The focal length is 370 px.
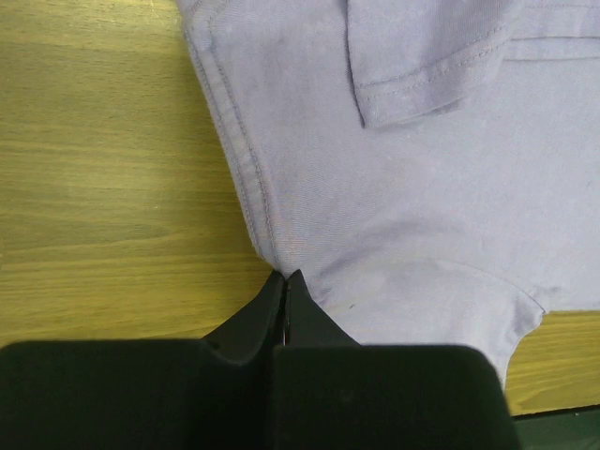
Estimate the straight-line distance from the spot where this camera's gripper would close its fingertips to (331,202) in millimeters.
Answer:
58

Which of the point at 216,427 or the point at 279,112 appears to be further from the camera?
the point at 279,112

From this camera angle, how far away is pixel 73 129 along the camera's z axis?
0.155 metres

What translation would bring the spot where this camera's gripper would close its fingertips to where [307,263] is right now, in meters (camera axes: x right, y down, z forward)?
(0.009, 0.000, 0.053)

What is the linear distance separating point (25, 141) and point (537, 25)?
23.9 cm

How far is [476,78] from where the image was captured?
0.157m

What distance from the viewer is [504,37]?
14.8 centimetres

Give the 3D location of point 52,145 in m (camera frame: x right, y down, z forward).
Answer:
(-0.107, -0.036, 0.156)

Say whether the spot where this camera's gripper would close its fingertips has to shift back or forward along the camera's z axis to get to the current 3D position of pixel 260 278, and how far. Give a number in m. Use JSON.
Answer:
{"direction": "forward", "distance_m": 0.057}

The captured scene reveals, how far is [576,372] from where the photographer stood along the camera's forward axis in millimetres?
316

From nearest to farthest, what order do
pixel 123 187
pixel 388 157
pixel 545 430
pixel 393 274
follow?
pixel 123 187 → pixel 388 157 → pixel 393 274 → pixel 545 430

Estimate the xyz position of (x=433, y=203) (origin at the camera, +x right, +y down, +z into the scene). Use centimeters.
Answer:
(7.5, -1.5, 20.8)

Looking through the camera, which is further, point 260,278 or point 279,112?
point 260,278

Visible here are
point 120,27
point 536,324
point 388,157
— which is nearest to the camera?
point 120,27

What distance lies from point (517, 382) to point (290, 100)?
296 millimetres

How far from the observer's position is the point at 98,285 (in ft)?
0.611

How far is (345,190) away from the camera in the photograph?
19.2 cm

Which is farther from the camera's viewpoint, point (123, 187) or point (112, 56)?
point (123, 187)

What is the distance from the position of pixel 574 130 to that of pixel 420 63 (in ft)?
0.371

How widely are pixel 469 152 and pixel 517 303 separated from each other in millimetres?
125

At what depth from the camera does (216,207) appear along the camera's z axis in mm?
183

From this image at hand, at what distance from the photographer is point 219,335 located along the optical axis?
0.271ft

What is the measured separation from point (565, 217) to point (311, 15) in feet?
0.668

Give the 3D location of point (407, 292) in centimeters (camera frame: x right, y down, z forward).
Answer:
(6.6, 4.0, 23.1)

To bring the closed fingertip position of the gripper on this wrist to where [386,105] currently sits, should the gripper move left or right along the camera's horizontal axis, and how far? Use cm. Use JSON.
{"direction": "right", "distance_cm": 4.6}

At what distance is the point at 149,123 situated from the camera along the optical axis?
161mm

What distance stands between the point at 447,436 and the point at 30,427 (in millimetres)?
34
